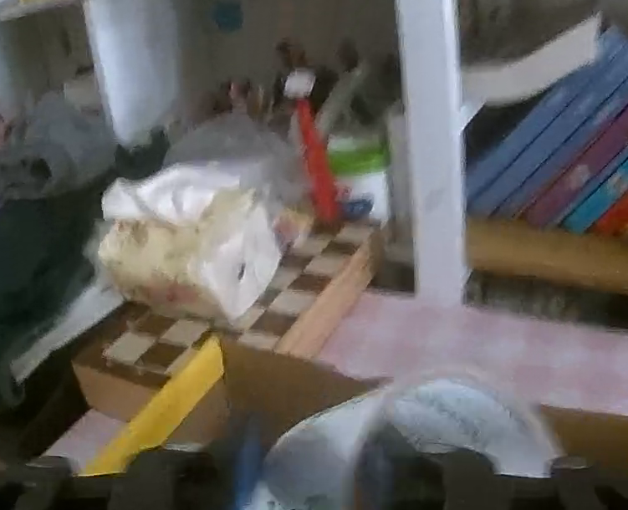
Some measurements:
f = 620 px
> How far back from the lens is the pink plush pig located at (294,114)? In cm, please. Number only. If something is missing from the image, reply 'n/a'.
n/a
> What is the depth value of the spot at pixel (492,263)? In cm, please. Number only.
55.2
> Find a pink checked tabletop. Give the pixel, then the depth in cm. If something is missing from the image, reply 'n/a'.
(620,377), 43.9 cm
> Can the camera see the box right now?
yes
